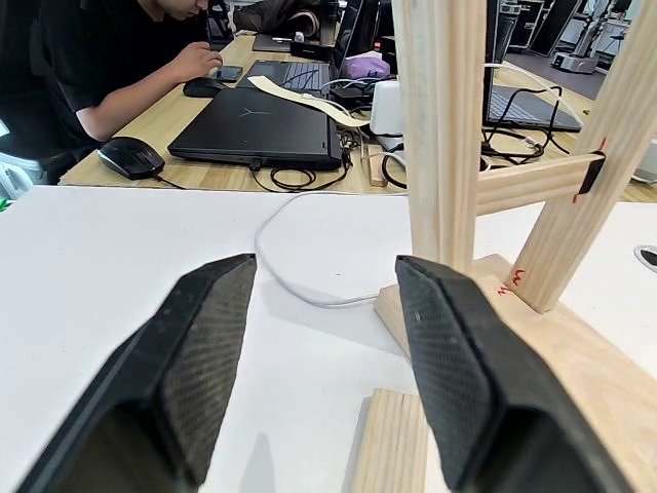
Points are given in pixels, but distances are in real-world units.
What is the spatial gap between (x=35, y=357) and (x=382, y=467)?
245mm

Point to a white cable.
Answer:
(280, 280)

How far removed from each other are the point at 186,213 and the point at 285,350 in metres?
0.205

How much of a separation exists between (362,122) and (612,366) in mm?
472

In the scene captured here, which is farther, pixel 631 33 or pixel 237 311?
pixel 631 33

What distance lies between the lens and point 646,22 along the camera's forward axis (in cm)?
15.3

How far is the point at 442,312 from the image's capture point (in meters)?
0.066

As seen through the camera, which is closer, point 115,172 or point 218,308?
point 218,308

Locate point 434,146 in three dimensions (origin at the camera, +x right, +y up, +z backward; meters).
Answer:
(0.048, 0.048, -0.137)

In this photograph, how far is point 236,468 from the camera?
0.177 metres

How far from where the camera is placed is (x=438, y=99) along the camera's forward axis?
123 mm

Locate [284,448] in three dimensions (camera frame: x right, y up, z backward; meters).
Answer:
(-0.025, -0.115, -0.185)

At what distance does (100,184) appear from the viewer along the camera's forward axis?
1.282ft

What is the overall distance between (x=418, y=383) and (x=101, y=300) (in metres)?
0.272

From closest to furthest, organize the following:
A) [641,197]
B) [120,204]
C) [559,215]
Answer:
[559,215]
[120,204]
[641,197]

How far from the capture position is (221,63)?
0.774 m

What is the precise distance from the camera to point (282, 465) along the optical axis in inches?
7.04

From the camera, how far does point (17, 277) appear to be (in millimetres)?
269
